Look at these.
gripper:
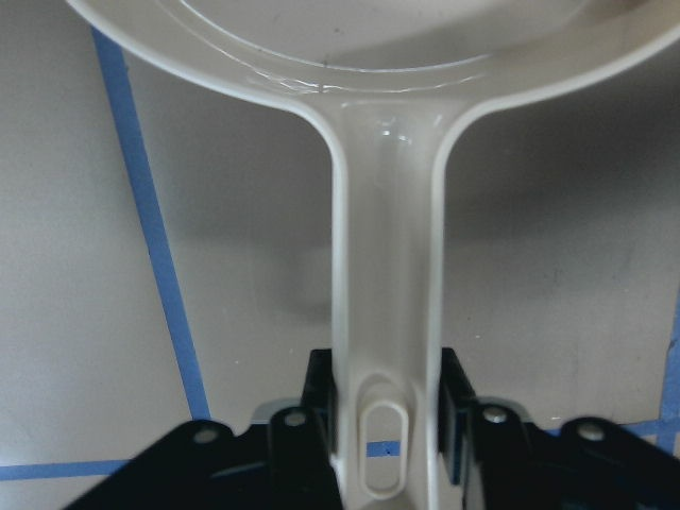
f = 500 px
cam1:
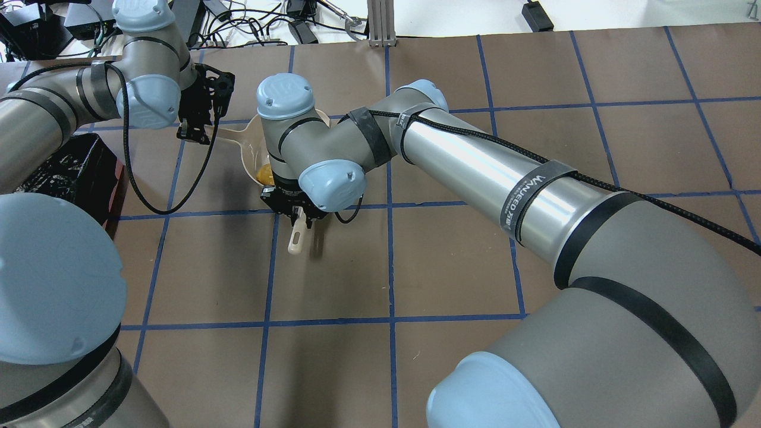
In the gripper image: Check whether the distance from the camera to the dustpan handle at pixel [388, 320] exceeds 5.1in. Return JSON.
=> {"answer": true}
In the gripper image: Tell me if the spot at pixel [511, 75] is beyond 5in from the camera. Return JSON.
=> {"answer": true}
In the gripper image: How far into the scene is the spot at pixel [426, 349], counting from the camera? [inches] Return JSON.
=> {"answer_in": 6.0}
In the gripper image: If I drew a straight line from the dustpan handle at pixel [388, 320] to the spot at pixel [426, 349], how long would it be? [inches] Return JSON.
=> {"answer_in": 0.7}
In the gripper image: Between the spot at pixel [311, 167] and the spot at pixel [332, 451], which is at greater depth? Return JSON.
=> {"answer": "spot at pixel [311, 167]"}
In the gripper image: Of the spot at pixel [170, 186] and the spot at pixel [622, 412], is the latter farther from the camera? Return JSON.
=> {"answer": true}
